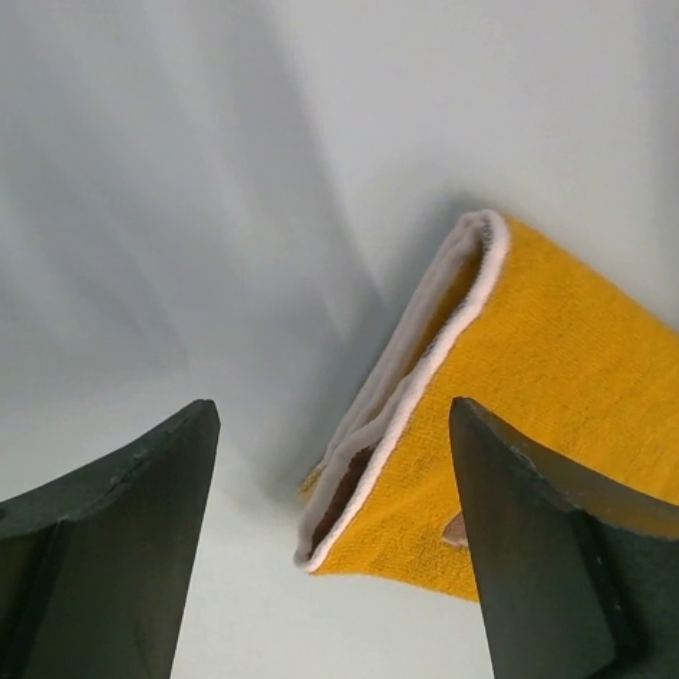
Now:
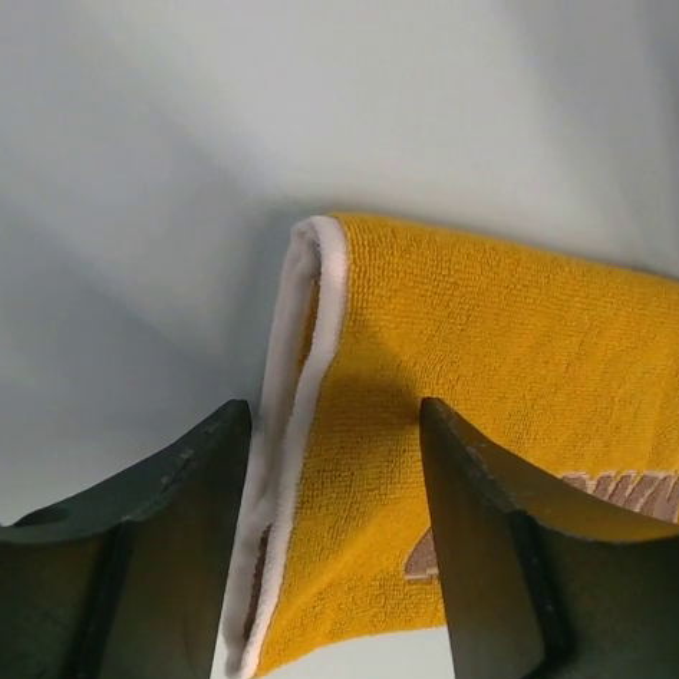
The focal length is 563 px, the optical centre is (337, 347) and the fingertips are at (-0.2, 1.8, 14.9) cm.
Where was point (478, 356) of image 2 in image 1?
[562, 363]
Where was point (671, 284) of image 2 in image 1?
out of view
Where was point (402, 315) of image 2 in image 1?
[529, 304]
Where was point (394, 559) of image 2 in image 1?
[439, 517]
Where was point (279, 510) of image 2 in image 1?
[389, 429]
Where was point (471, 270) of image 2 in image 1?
[585, 289]
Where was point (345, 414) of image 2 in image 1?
[463, 370]
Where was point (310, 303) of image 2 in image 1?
[457, 276]
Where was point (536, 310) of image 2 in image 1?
[616, 339]
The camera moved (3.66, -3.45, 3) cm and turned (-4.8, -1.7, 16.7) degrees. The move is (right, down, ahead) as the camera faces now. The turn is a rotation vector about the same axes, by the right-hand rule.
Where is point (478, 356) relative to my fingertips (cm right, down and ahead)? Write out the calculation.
In image 1: (562, 363)
Lens distortion: small
Corrected for the turn = (562, 363) rotated by (4.8, 1.7, -16.7) degrees = (571, 247)
Parallax in y = 247 - 356 = -109 px
Pixels from centre = 247 - 347 = -100 px
Depth = (focal length * move down - pixels from centre * move ahead) / parallax = (563 * (-3.45) - (-100) * 3) / (-109) = (-1942.35 - (-300)) / (-109) = -1642.35 / (-109) = 15.1 cm
Right of the camera = (x - centre x) * depth / focal length = (478 - 337) * 15.1 / 563 = 3.8 cm
Down from the camera = (y - centre y) * depth / focal length = (356 - 347) * 15.1 / 563 = 0.2 cm
From the fingertips = (right, down, depth) - fingertips = (3.8, 0.2, 15.1) - (-0.2, 1.8, 14.9) = (4.0, -1.6, 0.2) cm
If I closed now, would that point be between the fingertips? maybe
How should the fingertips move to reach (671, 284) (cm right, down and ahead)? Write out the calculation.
In image 1: out of view, so can't triangulate
Depth: about 19.3 cm
Right of the camera: about 11.6 cm
Down from the camera: about -2.2 cm
From the fingertips = (right, down, depth) - fingertips = (11.6, -2.2, 19.3) - (-0.2, 1.8, 14.9) = (11.8, -4.0, 4.4) cm
If I closed now, would that point be between the fingertips? no
